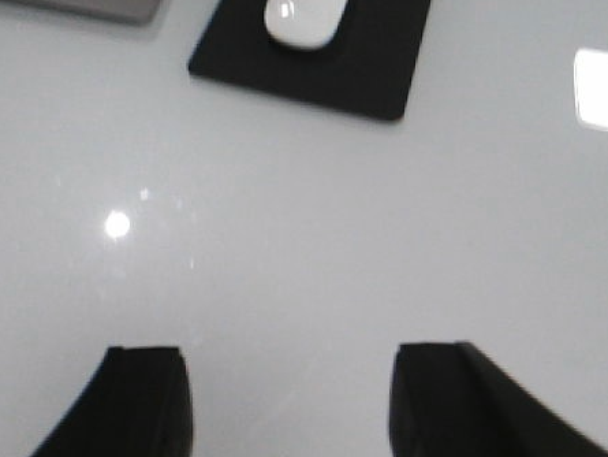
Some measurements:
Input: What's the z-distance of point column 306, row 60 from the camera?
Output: 19.8 inches
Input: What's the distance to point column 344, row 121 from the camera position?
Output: 18.9 inches
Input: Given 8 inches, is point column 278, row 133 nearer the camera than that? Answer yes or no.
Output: no
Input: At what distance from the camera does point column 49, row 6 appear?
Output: 19.7 inches
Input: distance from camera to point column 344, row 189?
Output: 17.7 inches
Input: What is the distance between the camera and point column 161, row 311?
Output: 15.3 inches
